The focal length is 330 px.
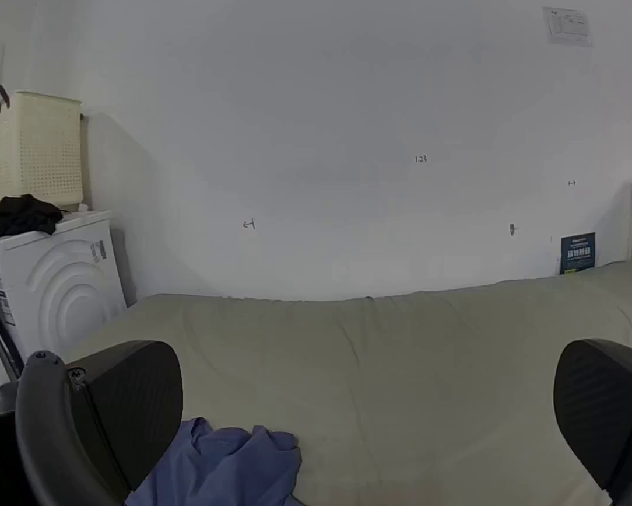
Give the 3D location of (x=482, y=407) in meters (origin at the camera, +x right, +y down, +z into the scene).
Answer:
(0.297, 0.311, 0.544)

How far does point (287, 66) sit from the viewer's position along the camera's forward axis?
1.058 m

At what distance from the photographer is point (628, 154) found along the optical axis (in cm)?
89.6

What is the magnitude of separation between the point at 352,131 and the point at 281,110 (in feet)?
0.880

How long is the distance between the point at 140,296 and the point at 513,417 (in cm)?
149.6

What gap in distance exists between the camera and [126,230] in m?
1.367

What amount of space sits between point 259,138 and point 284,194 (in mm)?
223

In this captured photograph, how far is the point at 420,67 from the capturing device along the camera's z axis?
97.7 centimetres

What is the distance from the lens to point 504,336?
2.475 feet

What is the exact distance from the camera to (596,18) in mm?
755

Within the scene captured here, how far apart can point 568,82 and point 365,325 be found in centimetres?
115.8

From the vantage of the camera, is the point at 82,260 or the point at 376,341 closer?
the point at 376,341

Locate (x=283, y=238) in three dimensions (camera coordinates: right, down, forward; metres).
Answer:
(-0.123, -0.052, 1.236)

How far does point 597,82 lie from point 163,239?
1910mm

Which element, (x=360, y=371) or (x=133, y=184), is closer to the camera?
(x=360, y=371)

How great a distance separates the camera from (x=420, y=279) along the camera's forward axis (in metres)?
1.187

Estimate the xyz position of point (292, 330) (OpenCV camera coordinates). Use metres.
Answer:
(-0.072, 0.228, 0.975)

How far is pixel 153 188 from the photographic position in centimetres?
128.6

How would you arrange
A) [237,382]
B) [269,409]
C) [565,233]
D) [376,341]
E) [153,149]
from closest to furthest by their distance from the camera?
[269,409] → [237,382] → [376,341] → [565,233] → [153,149]

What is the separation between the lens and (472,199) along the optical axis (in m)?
1.078

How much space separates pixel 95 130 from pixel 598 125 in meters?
2.190

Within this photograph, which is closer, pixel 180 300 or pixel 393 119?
pixel 393 119

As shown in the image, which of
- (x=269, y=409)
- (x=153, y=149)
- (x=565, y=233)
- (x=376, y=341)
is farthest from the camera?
(x=153, y=149)
